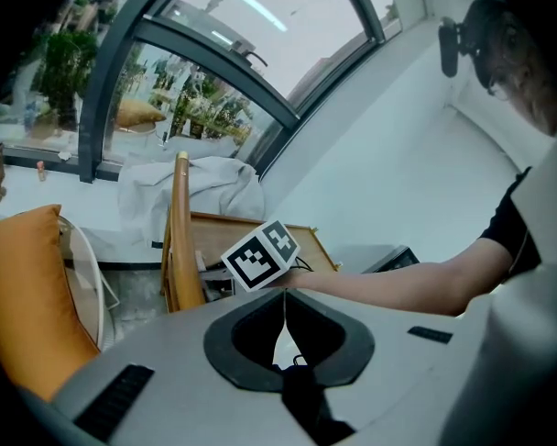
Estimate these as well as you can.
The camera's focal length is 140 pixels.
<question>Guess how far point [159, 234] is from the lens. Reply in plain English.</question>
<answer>44.3 cm, roughly.</answer>
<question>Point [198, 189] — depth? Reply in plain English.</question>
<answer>52.8 cm.</answer>
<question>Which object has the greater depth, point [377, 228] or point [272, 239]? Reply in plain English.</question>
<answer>Farther: point [377, 228]</answer>
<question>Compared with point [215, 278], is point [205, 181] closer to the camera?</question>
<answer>nope</answer>
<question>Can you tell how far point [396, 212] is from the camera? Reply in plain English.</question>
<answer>Roughly 110.6 cm.</answer>
